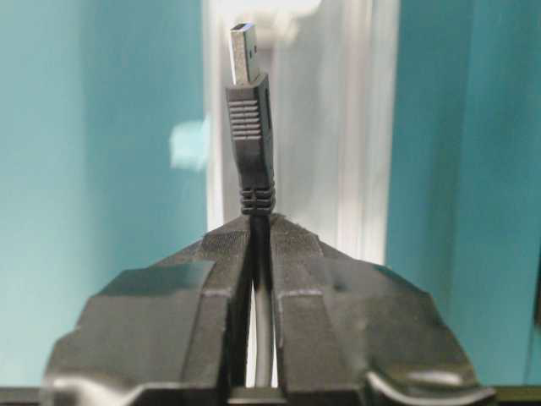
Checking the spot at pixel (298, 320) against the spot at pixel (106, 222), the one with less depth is the spot at pixel (298, 320).
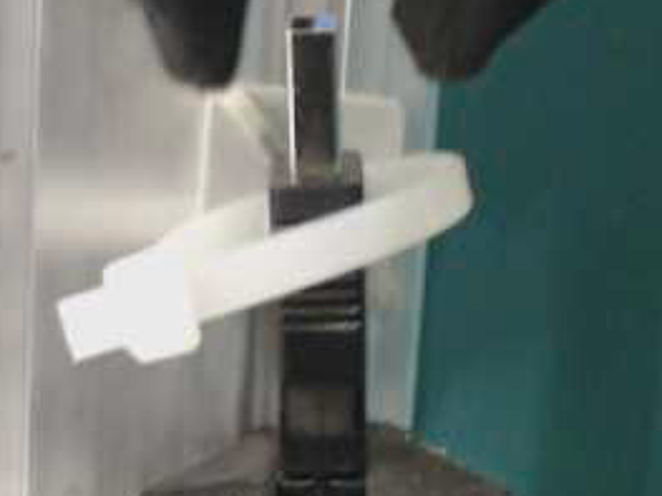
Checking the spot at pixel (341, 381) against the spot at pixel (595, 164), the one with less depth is the spot at pixel (341, 381).
